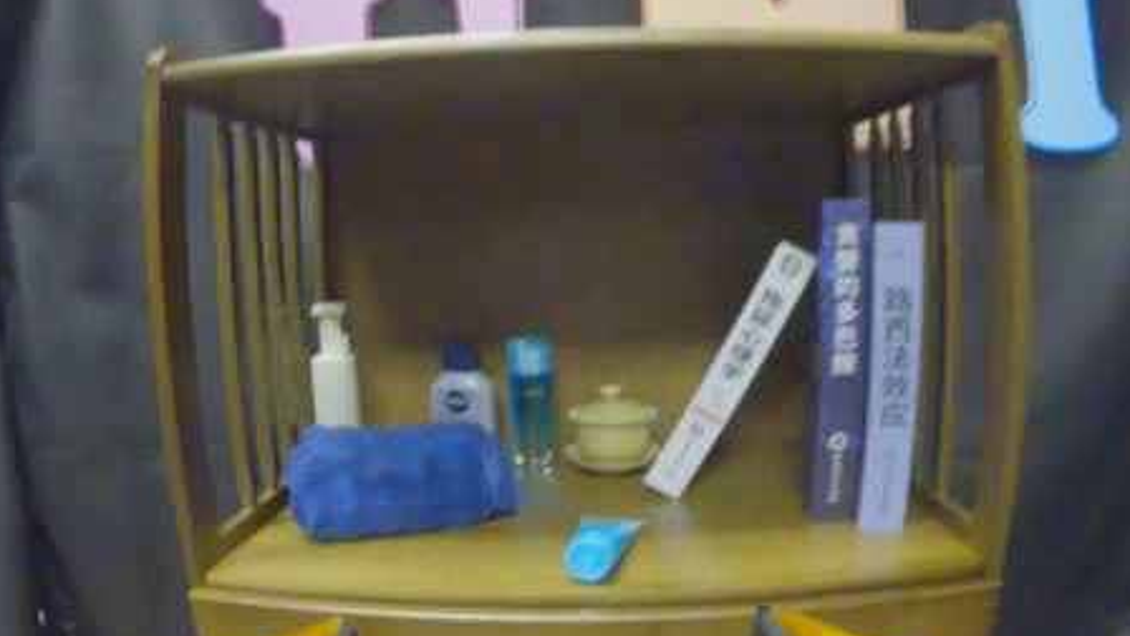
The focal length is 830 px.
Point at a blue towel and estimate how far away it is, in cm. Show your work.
Pixel: (389, 480)
Opposite edges: (288, 484), (513, 479)
Apparent span = √((513 - 288)² + (484 - 479)²) = 225 px
Real span ≈ 17.1 cm
Depth = focal length × real span / apparent span = 830 × 17.1 / 225 = 63.1 cm
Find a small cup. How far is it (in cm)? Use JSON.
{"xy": [611, 425], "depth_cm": 73.0}
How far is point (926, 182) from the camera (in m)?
0.602
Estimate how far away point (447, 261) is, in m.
0.811
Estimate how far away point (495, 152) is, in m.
0.798
